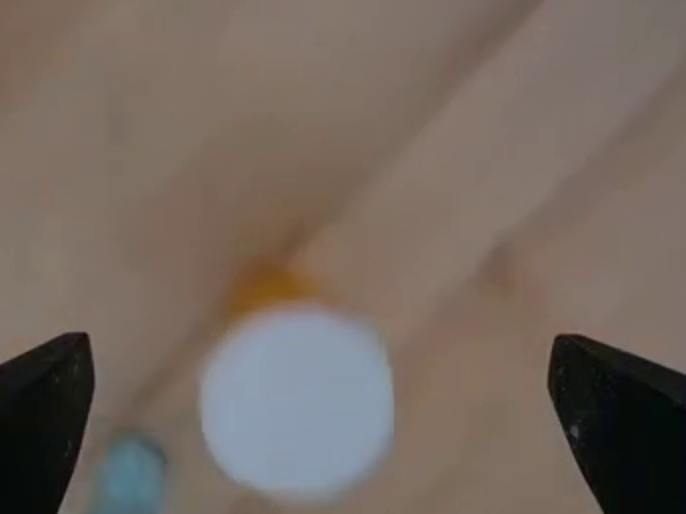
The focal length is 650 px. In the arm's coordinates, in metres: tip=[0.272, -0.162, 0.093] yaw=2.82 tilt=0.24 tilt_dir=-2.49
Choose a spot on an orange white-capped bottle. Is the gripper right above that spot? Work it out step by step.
Orange white-capped bottle: pixel (297, 397)
Spot straight below the gripper: (288, 306)
Error right in the image ≈ 0.001 m
Error up in the image ≈ -0.022 m
Image right, in the arm's axes = (cos(yaw), sin(yaw)) = (cos(2.82), sin(2.82)) = (-0.949, 0.316)
Image up, in the arm's axes = (-sin(yaw), cos(yaw)) = (-0.316, -0.949)
Move = error right × image right + error up × image up = 0.001 × (-0.949, 0.316) + (-0.022) × (-0.316, -0.949) = (0.006, 0.021) m
New position = tip + move = (0.272, -0.162) + (0.006, 0.021) = (0.278, -0.141) m
Length of the move = √(0.006² + 0.021²) = 0.022 m
Lined up (within 0.02 m)? 0.022 ≥ 0.02, so no
